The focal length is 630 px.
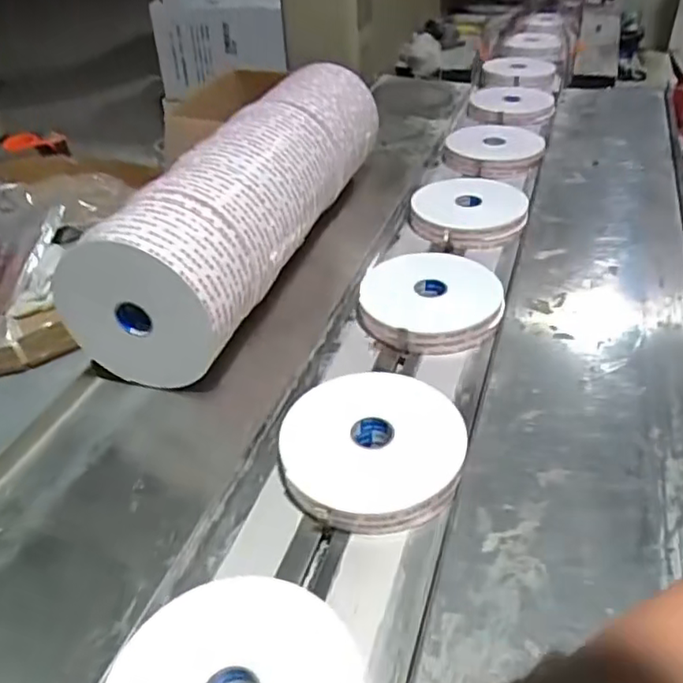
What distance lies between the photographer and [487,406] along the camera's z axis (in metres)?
0.605

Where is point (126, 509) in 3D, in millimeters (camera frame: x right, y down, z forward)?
(-185, 145, 541)

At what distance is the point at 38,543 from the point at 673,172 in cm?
101.1

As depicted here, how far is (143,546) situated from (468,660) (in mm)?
266

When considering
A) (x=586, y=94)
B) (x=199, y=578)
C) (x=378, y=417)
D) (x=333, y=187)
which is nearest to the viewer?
(x=199, y=578)

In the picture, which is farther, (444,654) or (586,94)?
(586,94)

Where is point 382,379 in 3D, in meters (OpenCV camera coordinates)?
(0.042, 0.039, 0.636)

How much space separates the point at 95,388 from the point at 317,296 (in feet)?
0.981

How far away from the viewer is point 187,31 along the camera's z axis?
6.916ft

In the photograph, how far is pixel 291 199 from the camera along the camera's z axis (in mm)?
737

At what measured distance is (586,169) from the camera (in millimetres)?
1034

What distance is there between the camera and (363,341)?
2.419 ft

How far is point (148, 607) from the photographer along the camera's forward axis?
1.554 feet

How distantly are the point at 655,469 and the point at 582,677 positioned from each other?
1.120 ft

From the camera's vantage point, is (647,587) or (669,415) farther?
(669,415)

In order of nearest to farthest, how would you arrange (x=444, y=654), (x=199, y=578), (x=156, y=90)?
(x=444, y=654), (x=199, y=578), (x=156, y=90)

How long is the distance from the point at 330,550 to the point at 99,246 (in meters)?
0.343

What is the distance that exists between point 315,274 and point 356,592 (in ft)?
1.483

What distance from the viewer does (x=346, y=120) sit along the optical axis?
85.3 cm

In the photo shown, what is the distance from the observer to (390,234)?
0.950m

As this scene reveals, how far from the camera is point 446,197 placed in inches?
36.92

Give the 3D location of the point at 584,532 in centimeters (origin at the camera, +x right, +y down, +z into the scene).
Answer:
(19.7, 15.5, 50.6)

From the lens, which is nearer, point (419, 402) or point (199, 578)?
point (199, 578)
